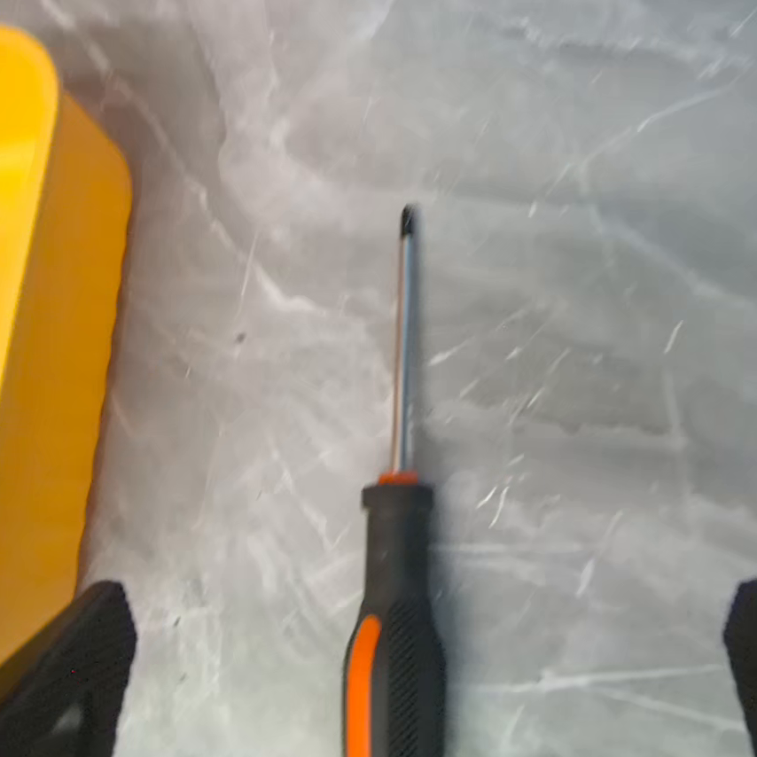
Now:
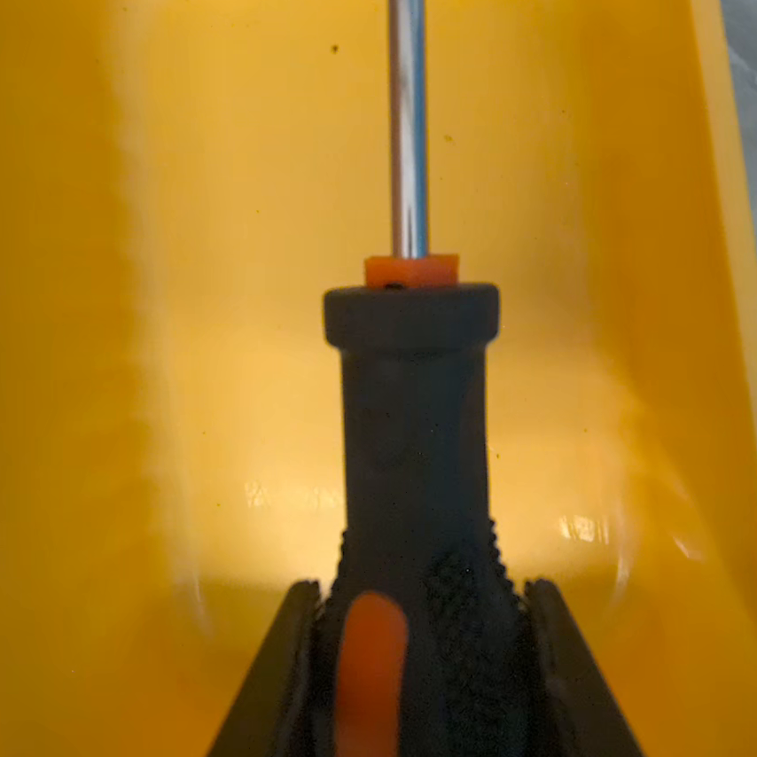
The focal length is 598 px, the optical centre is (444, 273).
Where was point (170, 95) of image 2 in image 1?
out of view
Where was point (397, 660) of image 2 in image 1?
moved
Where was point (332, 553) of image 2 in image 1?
out of view
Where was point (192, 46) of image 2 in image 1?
out of view
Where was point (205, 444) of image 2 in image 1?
out of view
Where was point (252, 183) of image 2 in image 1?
out of view
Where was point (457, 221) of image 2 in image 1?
hidden
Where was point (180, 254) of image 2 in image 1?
out of view
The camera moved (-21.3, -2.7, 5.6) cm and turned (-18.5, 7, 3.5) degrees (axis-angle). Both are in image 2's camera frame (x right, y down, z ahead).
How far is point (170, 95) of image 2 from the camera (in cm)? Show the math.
Same point in image 1: out of view, so can't triangulate
Depth ≈ 18.0 cm
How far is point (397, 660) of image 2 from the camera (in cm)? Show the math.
Same point in image 1: it moved, so can't triangulate
Depth ≈ 7.3 cm
